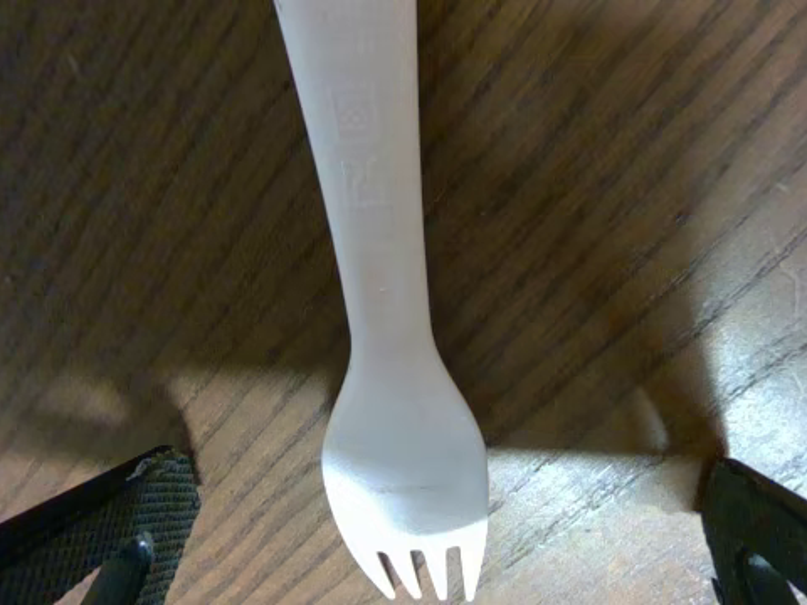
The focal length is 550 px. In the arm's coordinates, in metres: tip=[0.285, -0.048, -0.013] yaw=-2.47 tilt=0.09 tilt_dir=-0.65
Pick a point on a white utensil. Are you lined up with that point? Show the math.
White utensil: pixel (404, 446)
Going straight down, the gripper lands at: (441, 500)
Error right in the image ≈ -0.005 m
Error up in the image ≈ 0.016 m
Image right, in the arm's axes = (cos(yaw), sin(yaw)) = (cos(-2.47), sin(-2.47)) = (-0.783, -0.622)
Image up, in the arm's axes = (-sin(yaw), cos(yaw)) = (0.622, -0.783)
Move = error right * image right + error up * image up = -0.005 * (-0.783, -0.622) + 0.016 * (0.622, -0.783) = (0.014, -0.009) m
Goal = tip + move = (0.285, -0.048) + (0.014, -0.009) = (0.299, -0.057) m
Length of the move = sqrt(0.014^2 + (-0.009)^2) = 0.017 m
Lined up (within 0.02 m)? 0.017 < 0.02, so yes
